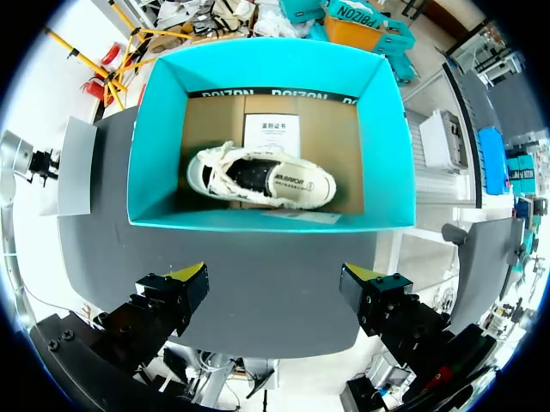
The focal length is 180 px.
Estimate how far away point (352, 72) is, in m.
0.247
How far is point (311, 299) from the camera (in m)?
0.351
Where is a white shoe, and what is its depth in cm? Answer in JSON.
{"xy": [271, 178], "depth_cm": 25.6}
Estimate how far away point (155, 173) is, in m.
0.255
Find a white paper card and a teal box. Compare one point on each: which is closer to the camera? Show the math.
White paper card: at (271, 132), depth ≈ 34.4 cm
Teal box: at (362, 76), depth ≈ 25.2 cm
Comparison: 25.2 < 34.4
Closer to the camera: teal box
